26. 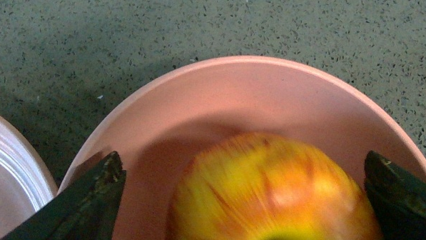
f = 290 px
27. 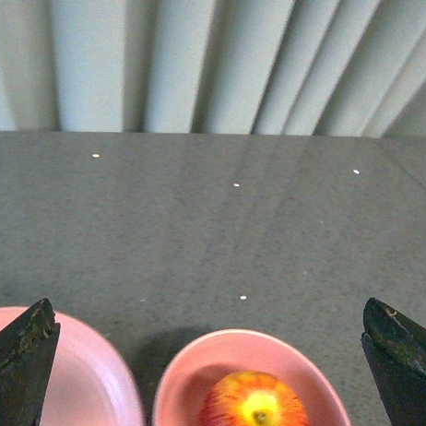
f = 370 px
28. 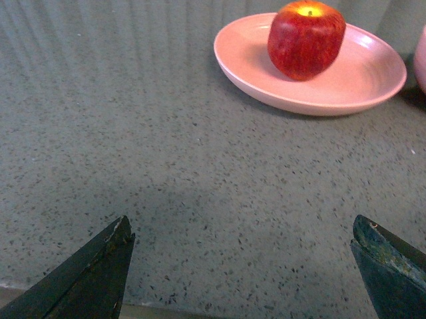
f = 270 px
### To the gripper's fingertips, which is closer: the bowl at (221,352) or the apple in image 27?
The apple.

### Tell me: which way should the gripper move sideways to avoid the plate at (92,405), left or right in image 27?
Right.

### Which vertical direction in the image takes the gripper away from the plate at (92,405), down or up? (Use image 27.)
Up.

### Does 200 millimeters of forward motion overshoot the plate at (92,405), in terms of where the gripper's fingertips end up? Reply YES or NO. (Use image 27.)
YES.

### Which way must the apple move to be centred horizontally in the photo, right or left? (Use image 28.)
Left.

